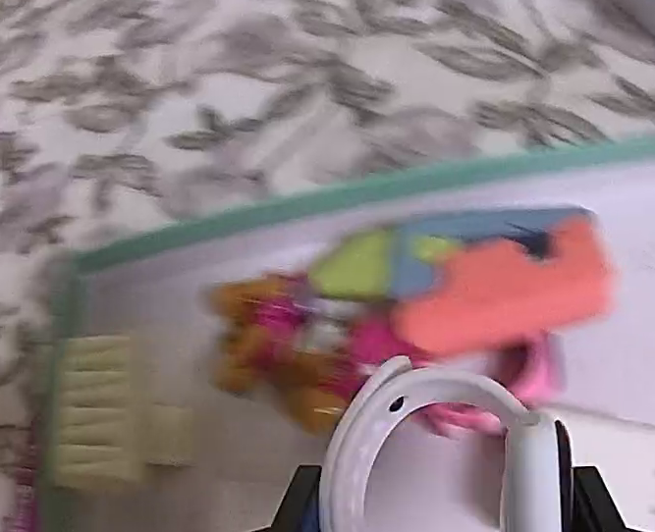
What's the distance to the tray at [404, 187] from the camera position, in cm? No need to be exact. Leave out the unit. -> 23
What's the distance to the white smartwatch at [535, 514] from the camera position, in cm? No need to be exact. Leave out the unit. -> 8
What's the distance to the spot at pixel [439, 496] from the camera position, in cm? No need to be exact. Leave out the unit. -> 19
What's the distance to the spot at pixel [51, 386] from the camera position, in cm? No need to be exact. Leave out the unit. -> 22
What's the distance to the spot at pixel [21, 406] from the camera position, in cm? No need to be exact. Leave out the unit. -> 25
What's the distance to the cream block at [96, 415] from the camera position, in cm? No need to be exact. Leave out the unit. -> 18
